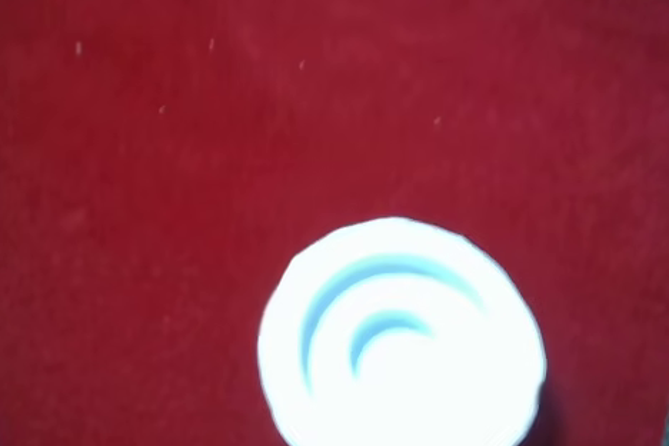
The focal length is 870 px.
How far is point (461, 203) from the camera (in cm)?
38.5
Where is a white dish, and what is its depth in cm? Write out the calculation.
Location: (400, 358)
Edges: (280, 434), (515, 287)
Apparent size = √((515 − 280)² + (434 − 287)²) = 277 px
Physical size ≈ 10.4 cm
Depth = focal length × physical size / apparent size = 870 × 10.4 / 277 = 32.7 cm
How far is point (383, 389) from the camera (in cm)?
33.2
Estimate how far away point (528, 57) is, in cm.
41.3
